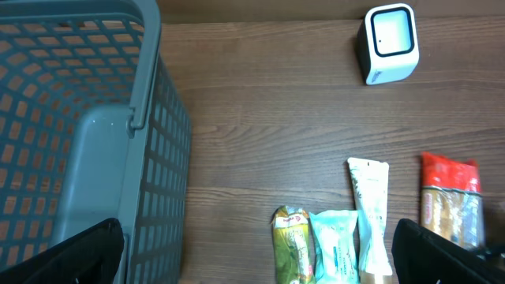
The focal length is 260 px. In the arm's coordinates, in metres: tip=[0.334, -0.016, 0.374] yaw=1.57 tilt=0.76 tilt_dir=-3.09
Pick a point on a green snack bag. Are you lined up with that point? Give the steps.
Green snack bag: at (289, 222)
Going straight down, the gripper lands at: (263, 225)
Error right in the picture: about 0.045 m
Error up in the picture: about 0.005 m
Picture right, in the arm's axes = (cos(yaw), sin(yaw)) = (cos(1.57), sin(1.57)) = (0.001, 1.000)
Picture up, in the arm's axes = (-sin(yaw), cos(yaw)) = (-1.000, 0.001)
Move = error right * picture right + error up * picture up = 0.045 * (0.001, 1.000) + 0.005 * (-1.000, 0.001) = (-0.005, 0.045) m
New position = tip + move = (0.334, -0.016) + (-0.005, 0.045) = (0.329, 0.029) m
Distance to move = sqrt((-0.005)^2 + 0.045^2) = 0.045 m
Lined up (within 0.02 m)? 0.045 >= 0.02, so no
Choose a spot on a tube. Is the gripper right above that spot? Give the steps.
Tube: at (368, 170)
Going straight down, the gripper lands at: (263, 225)
Error right in the picture: about 0.188 m
Error up in the picture: about 0.092 m
Picture right, in the arm's axes = (cos(yaw), sin(yaw)) = (cos(1.57), sin(1.57)) = (0.001, 1.000)
Picture up, in the arm's axes = (-sin(yaw), cos(yaw)) = (-1.000, 0.001)
Move = error right * picture right + error up * picture up = 0.188 * (0.001, 1.000) + 0.092 * (-1.000, 0.001) = (-0.092, 0.188) m
New position = tip + move = (0.334, -0.016) + (-0.092, 0.188) = (0.242, 0.172) m
Distance to move = sqrt((-0.092)^2 + 0.188^2) = 0.209 m
Lined up (within 0.02 m)? 0.209 >= 0.02, so no
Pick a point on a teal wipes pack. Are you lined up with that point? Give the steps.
Teal wipes pack: at (334, 223)
Going straight down, the gripper lands at: (263, 225)
Error right in the picture: about 0.120 m
Error up in the picture: about 0.002 m
Picture right, in the arm's axes = (cos(yaw), sin(yaw)) = (cos(1.57), sin(1.57)) = (0.001, 1.000)
Picture up, in the arm's axes = (-sin(yaw), cos(yaw)) = (-1.000, 0.001)
Move = error right * picture right + error up * picture up = 0.120 * (0.001, 1.000) + 0.002 * (-1.000, 0.001) = (-0.002, 0.120) m
New position = tip + move = (0.334, -0.016) + (-0.002, 0.120) = (0.332, 0.104) m
Distance to move = sqrt((-0.002)^2 + 0.120^2) = 0.120 m
Lined up (within 0.02 m)? 0.120 >= 0.02, so no
